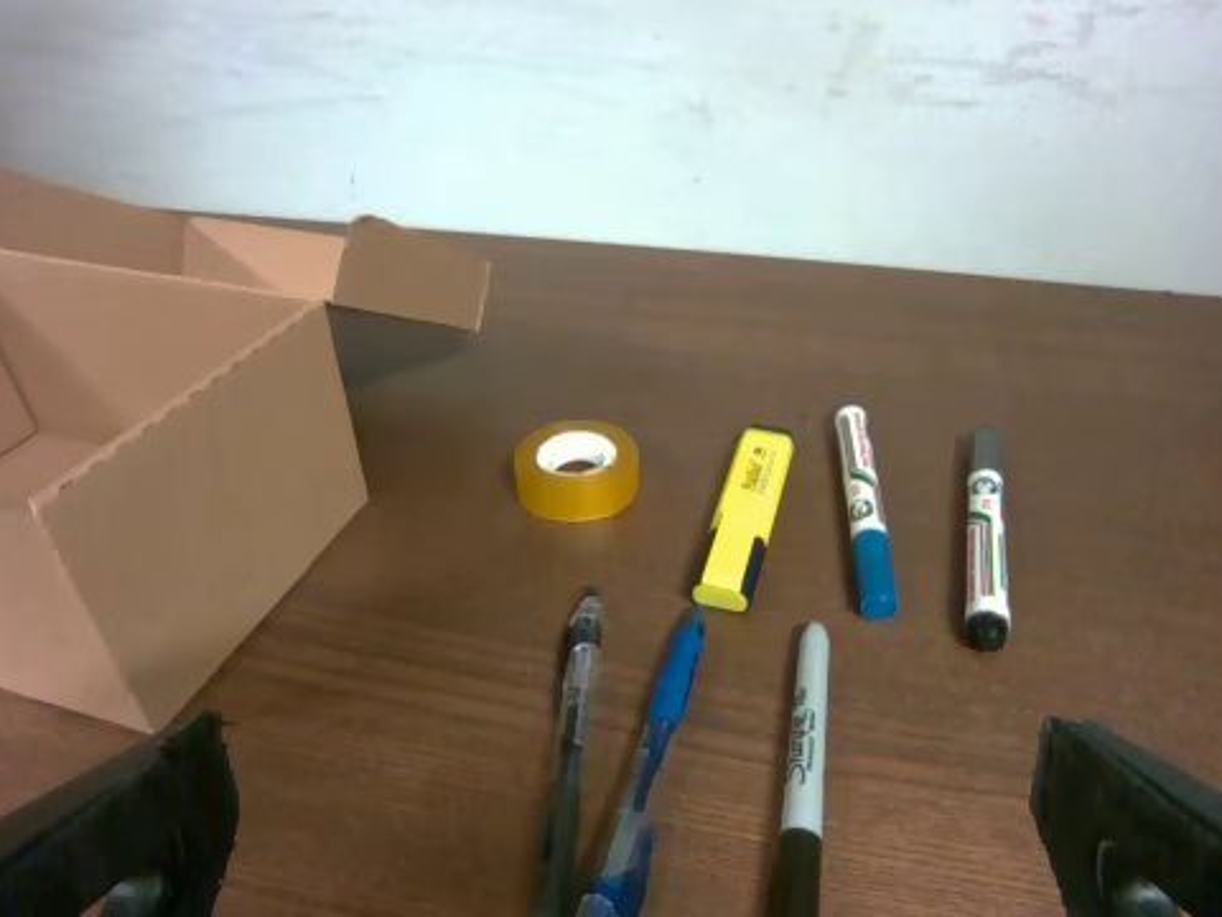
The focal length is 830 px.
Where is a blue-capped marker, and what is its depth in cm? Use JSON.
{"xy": [866, 518], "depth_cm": 34.9}
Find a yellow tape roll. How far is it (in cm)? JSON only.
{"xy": [579, 454], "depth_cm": 38.4}
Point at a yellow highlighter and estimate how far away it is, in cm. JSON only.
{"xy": [754, 487], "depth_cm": 36.8}
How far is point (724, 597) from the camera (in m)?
0.321
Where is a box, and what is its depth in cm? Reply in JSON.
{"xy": [98, 462], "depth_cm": 23.1}
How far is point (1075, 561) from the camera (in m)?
0.351
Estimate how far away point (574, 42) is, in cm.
54.7
